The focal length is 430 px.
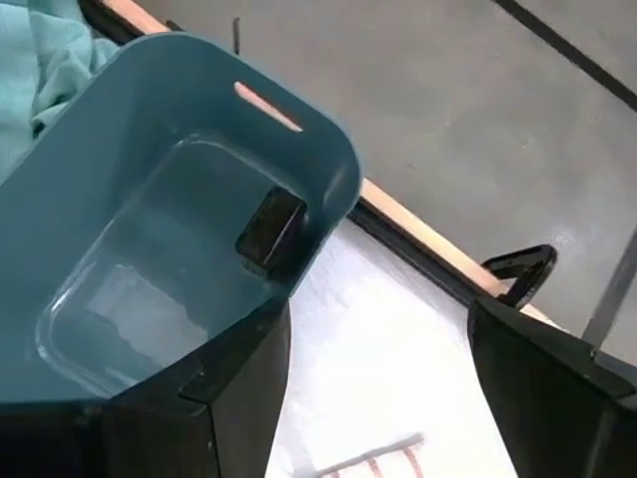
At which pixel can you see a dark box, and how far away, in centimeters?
(271, 230), 32.2 centimeters

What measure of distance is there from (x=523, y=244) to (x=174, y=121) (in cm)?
125.1

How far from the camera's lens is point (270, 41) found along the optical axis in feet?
4.522

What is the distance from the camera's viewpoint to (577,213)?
1393 millimetres

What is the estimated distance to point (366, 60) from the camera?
1412mm

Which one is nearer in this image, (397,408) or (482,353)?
(482,353)

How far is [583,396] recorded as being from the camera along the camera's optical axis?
2.39 inches

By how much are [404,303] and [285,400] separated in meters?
0.136

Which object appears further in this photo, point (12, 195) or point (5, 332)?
point (5, 332)

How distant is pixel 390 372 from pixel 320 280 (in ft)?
0.342

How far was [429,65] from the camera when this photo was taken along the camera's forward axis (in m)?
1.441

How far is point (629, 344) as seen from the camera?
1323 millimetres

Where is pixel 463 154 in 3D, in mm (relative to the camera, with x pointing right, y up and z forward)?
(476, 276, 1385)

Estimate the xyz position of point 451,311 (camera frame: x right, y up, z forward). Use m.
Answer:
(0.127, -0.069, 0.402)

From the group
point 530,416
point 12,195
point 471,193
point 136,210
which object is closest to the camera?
point 530,416

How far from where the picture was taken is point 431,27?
1479 millimetres

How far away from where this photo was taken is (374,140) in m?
1.355

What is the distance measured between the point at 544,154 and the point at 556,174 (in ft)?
0.258
